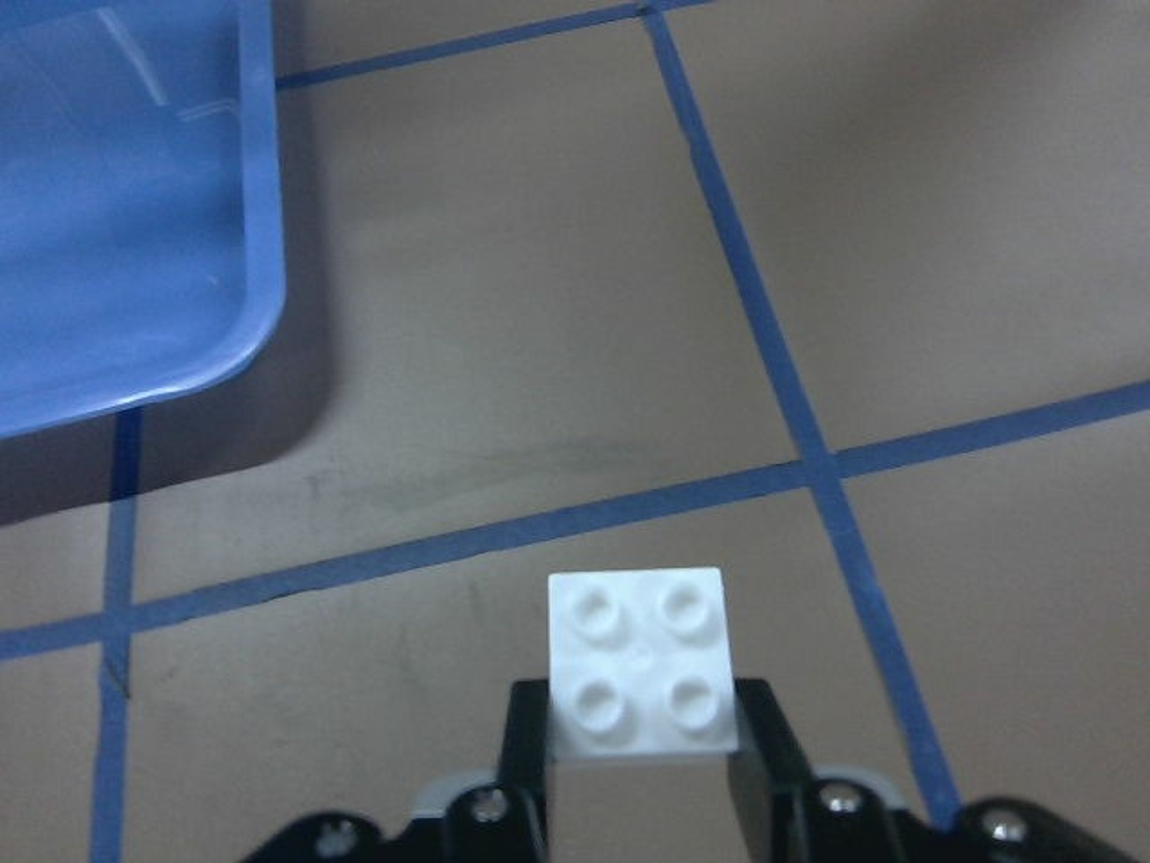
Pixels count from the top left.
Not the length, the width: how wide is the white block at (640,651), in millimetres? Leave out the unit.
31

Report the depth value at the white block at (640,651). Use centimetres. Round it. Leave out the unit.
14

